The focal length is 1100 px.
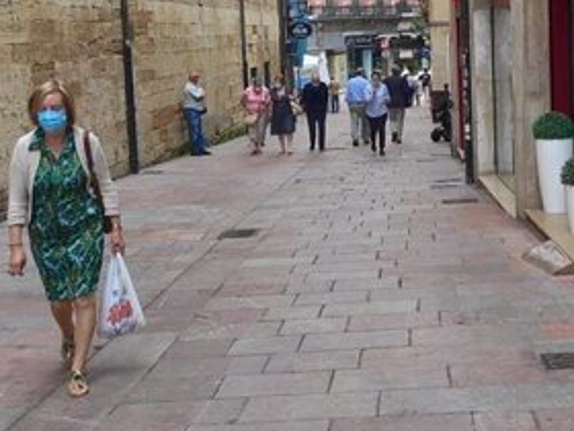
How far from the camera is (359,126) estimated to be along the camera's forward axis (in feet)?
78.0

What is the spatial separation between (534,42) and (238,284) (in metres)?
3.83

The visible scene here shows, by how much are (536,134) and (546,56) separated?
892 mm

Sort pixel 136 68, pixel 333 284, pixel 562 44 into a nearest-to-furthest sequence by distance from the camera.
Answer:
pixel 333 284 → pixel 562 44 → pixel 136 68

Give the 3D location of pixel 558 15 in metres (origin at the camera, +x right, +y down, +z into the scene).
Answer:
(2.57, -1.89, 10.18)

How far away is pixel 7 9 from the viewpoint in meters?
13.2

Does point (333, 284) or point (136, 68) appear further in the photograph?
point (136, 68)

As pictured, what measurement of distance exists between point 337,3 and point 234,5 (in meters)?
38.8

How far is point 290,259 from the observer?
9.72 m

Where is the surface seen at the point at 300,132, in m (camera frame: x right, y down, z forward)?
(0.39, -2.38, 31.24)

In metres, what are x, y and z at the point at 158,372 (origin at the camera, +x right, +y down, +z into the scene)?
(-0.71, 0.86, 6.23)

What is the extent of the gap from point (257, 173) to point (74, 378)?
12289mm

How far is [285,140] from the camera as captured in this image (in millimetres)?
21788

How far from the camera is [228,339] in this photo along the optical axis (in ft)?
22.7

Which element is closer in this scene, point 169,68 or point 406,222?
point 406,222

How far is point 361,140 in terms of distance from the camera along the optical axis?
935 inches

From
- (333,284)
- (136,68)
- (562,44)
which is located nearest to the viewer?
(333,284)

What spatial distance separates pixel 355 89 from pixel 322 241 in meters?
12.4

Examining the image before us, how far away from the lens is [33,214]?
5.74 m

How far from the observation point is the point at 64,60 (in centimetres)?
1515

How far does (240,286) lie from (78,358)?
2844mm

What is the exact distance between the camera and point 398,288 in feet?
26.8
